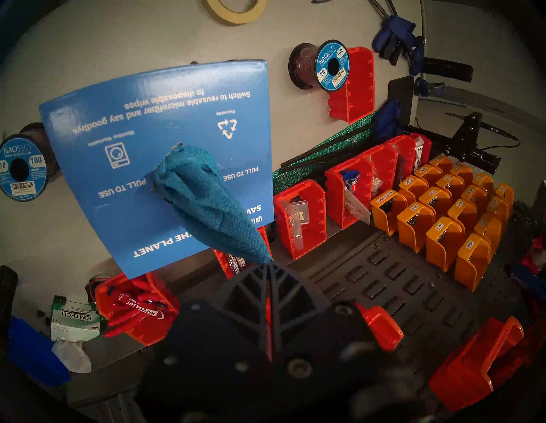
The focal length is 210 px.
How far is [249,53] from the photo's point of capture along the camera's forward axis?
36.3 cm

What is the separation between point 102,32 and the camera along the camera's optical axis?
229 mm

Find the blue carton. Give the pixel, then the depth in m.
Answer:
[123,141], 0.144 m

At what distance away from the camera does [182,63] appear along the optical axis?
0.318 m

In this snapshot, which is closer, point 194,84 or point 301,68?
point 194,84

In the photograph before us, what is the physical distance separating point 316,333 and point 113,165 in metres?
0.177

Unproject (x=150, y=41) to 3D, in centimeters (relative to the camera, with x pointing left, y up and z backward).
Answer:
(19.0, 26.9, -27.6)

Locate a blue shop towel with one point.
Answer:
(207, 200)

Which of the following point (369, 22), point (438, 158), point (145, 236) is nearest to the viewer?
point (145, 236)

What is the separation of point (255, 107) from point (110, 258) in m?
0.452

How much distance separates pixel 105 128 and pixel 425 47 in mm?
2628

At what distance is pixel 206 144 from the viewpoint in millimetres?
180

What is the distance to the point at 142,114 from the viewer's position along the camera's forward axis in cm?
14.3

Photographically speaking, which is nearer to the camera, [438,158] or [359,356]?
[359,356]

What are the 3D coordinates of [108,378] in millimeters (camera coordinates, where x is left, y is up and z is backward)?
(349, -369, -340)

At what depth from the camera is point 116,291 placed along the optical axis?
1.000 ft

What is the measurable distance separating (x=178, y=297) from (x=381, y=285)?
1.476 ft

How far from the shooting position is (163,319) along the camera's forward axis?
38.0 centimetres

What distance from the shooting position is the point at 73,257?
0.364m
